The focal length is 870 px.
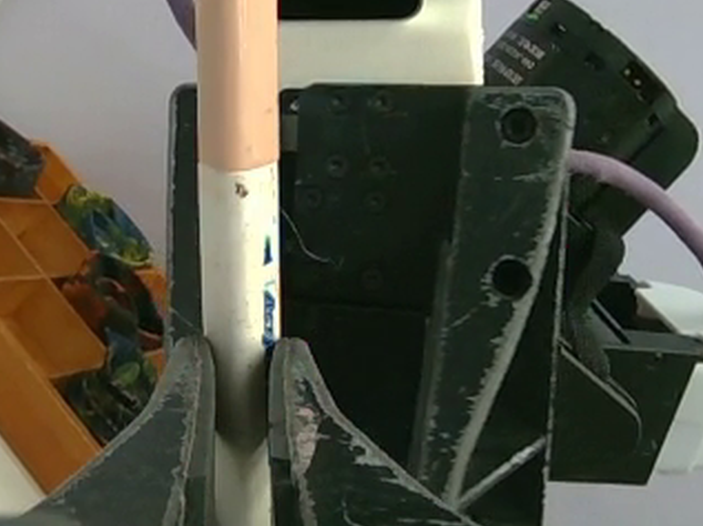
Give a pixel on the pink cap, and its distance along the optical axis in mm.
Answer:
(236,74), 124 mm

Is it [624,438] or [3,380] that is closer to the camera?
[624,438]

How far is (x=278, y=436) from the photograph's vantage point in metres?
0.105

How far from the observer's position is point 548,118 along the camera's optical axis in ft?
0.594

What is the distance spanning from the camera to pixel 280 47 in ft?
0.711

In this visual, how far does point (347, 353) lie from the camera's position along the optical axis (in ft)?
0.672

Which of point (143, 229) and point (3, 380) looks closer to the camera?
point (3, 380)

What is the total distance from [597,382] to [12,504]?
0.361 m

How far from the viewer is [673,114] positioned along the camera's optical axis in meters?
0.273

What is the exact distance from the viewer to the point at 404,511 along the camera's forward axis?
0.081 meters

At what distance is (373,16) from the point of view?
0.691ft

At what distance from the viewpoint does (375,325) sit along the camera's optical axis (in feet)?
0.667

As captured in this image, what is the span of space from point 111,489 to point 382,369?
0.123 meters

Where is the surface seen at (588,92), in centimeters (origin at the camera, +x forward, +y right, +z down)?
(26.2, 6.9, -5.1)

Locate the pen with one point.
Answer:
(242,271)

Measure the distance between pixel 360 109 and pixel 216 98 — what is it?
7.8 centimetres

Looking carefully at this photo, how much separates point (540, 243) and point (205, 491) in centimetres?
10.1

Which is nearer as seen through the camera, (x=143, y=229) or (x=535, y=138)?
(x=535, y=138)

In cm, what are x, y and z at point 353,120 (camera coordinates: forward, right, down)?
(20.1, 0.0, -3.3)
